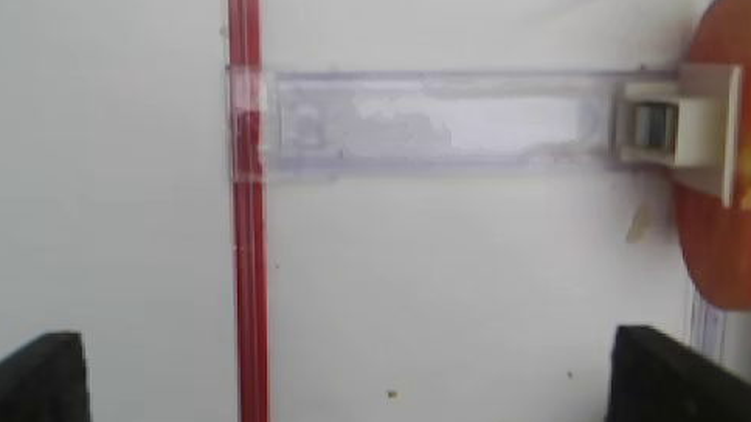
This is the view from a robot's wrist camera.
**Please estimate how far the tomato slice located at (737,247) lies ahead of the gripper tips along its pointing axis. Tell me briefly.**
It's 3.8 inches.

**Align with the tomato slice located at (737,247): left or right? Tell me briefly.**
I'd say right.

